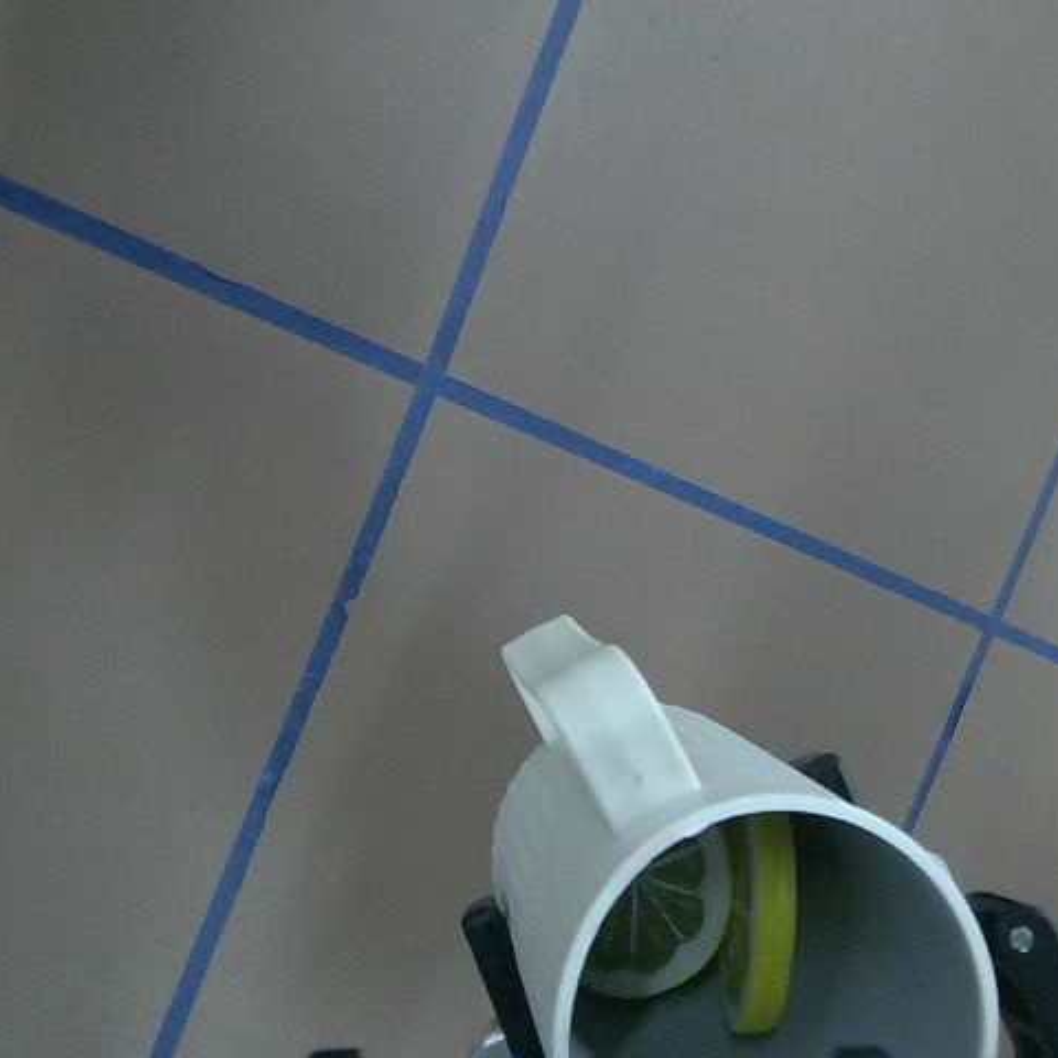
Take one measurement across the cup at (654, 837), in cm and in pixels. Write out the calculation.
True size ≈ 8.9 cm
Edge pixels: (494, 837), (911, 837)
Size in the image = 911 − 494 = 417 px
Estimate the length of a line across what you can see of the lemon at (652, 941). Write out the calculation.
True size ≈ 4.2 cm
Edge pixels: (608, 995), (727, 853)
Size in the image = √((727 − 608)² + (995 − 853)²) = 185 px
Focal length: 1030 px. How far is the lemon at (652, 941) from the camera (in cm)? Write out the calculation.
Distance from the camera = focal length × true size / size in the image = 1030 × 4.2 / 185 = 23.4 cm
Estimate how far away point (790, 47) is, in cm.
48.2
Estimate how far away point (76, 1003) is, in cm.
42.8
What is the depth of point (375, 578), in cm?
44.7
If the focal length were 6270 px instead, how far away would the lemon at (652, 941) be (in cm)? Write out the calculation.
Distance from the camera = focal length × true size / size in the image = 6270 × 4.2 / 185 = 142.3 cm
